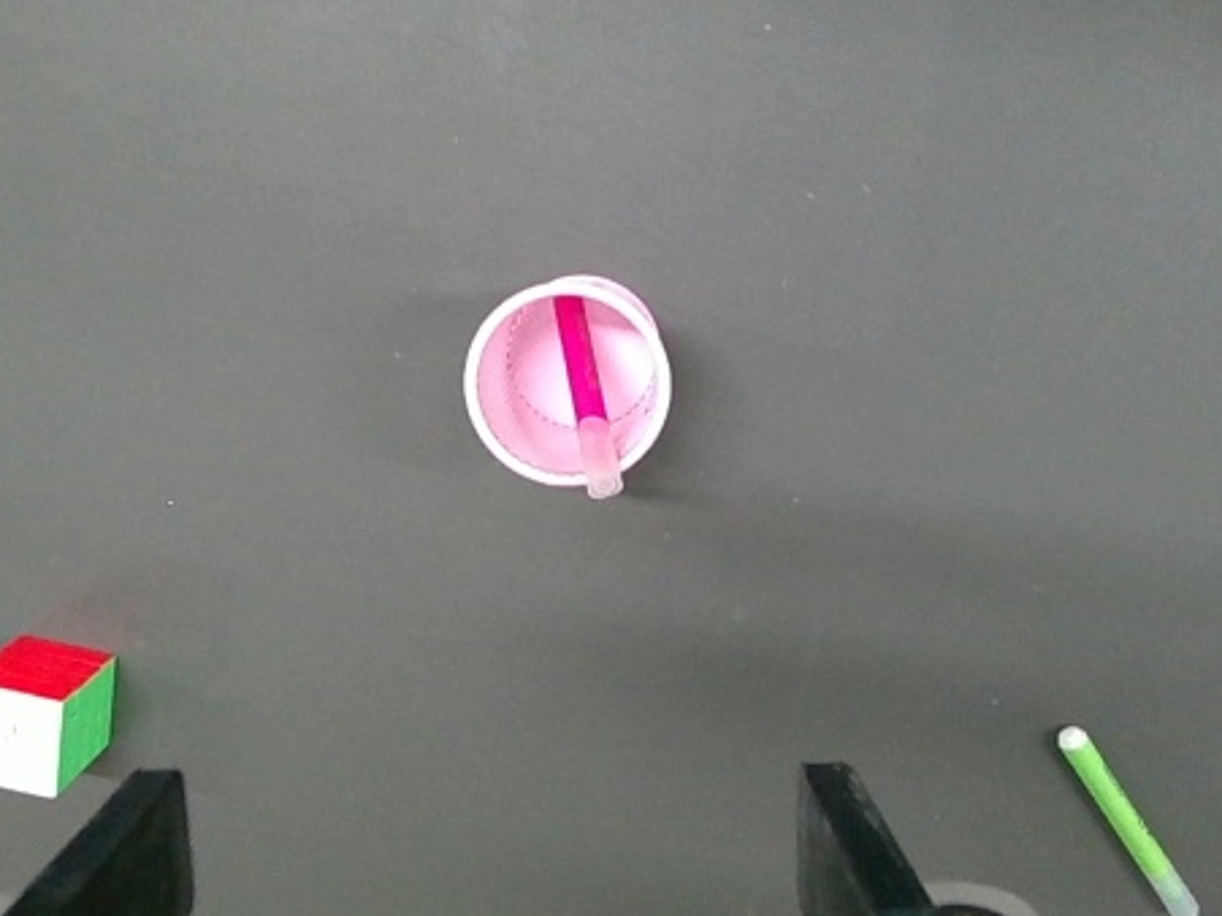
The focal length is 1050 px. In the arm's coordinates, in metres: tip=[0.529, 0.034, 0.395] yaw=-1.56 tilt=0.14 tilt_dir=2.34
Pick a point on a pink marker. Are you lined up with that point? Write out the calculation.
Pink marker: pixel (600, 462)
Where the gripper would land: (609, 453)
Offset right in the picture ~ -0.004 m
Offset up in the picture ~ -0.003 m
Picture right, in the arm's axes = (cos(yaw), sin(yaw)) = (cos(-1.56), sin(-1.56)) = (0.011, -1.000)
Picture up, in the arm's axes = (-sin(yaw), cos(yaw)) = (1.000, 0.011)
Move = offset right * picture right + offset up * picture up = -0.004 * (0.011, -1.000) + (-0.003) * (1.000, 0.011) = (-0.003, 0.004) m
Target = tip + move = (0.529, 0.034) + (-0.003, 0.004) = (0.526, 0.038) m
Length of the move = sqrt((-0.003)**2 + 0.004**2) = 0.005 m
Lined up (within 0.02 m)? 0.005 < 0.02, so yes
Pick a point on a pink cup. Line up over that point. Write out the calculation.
Pink cup: pixel (516, 372)
Where the gripper would land: (609, 453)
Offset right in the picture ~ -0.052 m
Offset up in the picture ~ 0.028 m
Picture right, in the arm's axes = (cos(yaw), sin(yaw)) = (cos(-1.56), sin(-1.56)) = (0.011, -1.000)
Picture up, in the arm's axes = (-sin(yaw), cos(yaw)) = (1.000, 0.011)
Move = offset right * picture right + offset up * picture up = -0.052 * (0.011, -1.000) + 0.028 * (1.000, 0.011) = (0.027, 0.052) m
Target = tip + move = (0.529, 0.034) + (0.027, 0.052) = (0.556, 0.086) m
Length of the move = sqrt(0.027**2 + 0.052**2) = 0.059 m
Lined up already (within 0.02 m)? 0.059 >= 0.02, so no
